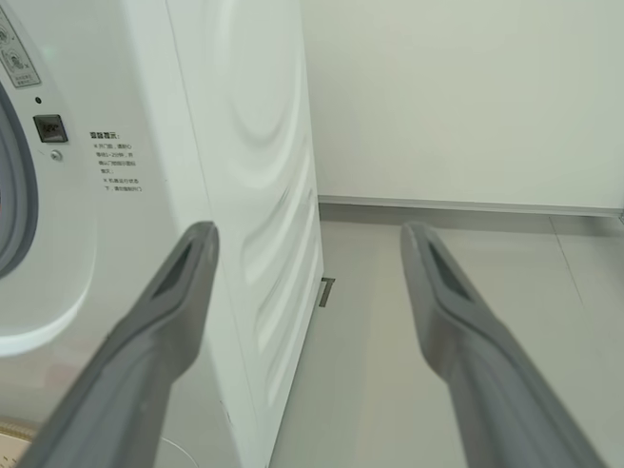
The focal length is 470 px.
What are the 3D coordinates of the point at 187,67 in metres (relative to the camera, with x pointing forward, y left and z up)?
(0.327, 0.089, 0.119)

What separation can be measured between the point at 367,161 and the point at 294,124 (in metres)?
0.324

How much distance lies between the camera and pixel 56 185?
346mm

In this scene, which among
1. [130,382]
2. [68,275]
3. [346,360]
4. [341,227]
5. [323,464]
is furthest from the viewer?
[341,227]

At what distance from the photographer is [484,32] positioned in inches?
30.13

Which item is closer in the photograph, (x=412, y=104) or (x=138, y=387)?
(x=138, y=387)

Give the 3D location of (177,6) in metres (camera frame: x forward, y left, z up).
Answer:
(0.309, 0.092, 0.154)

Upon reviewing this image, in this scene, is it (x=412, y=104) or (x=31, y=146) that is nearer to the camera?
(x=31, y=146)

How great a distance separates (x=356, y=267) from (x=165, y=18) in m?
0.681

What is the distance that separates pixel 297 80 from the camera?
2.149 feet

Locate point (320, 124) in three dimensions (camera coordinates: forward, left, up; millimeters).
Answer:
(917, -11, 217)

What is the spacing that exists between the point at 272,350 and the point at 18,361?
27.2cm

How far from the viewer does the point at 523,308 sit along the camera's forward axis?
0.799 meters

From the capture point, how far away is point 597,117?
805 mm

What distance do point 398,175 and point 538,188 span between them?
261mm

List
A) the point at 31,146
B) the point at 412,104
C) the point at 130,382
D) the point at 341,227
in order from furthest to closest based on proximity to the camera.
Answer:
the point at 341,227
the point at 412,104
the point at 31,146
the point at 130,382

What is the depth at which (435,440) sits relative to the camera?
0.601 metres

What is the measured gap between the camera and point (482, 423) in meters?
0.070

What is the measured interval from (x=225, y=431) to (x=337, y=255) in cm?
54.4

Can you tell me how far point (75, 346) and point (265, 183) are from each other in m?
0.253

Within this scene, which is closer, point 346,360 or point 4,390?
point 4,390

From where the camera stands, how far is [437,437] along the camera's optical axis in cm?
60.5

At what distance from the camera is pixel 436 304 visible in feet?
0.302
